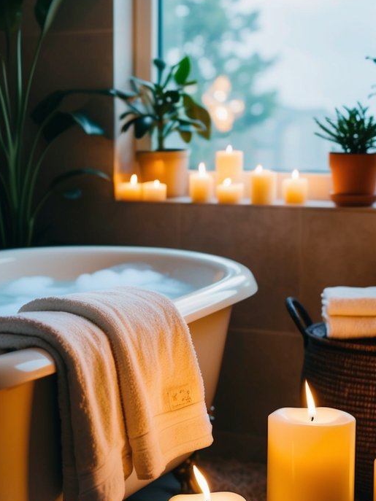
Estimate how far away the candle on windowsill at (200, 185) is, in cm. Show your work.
Endpoints: (200, 162), (200, 203)
Physical size ≈ 13.2 cm
Size in pixels = 203 - 162 = 41 px
Focal length ≈ 990 px
Distance from the camera = focal length · physical size / size in pixels = 990 · 13.2 / 41 = 318.7 cm
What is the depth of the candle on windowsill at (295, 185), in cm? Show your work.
Endpoints: (295, 169), (295, 205)
Physical size ≈ 11.5 cm
Size in pixels = 205 - 169 = 36 px
Distance from the camera = focal length · physical size / size in pixels = 990 · 11.5 / 36 = 316.2 cm
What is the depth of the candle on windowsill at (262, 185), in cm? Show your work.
Endpoints: (259, 165), (259, 205)
Physical size ≈ 12.7 cm
Size in pixels = 205 - 165 = 40 px
Distance from the camera = focal length · physical size / size in pixels = 990 · 12.7 / 40 = 314.3 cm
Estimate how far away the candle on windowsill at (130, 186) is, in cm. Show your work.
Endpoints: (134, 173), (134, 201)
Physical size ≈ 9.1 cm
Size in pixels = 201 - 173 = 28 px
Distance from the camera = focal length · physical size / size in pixels = 990 · 9.1 / 28 = 321.8 cm
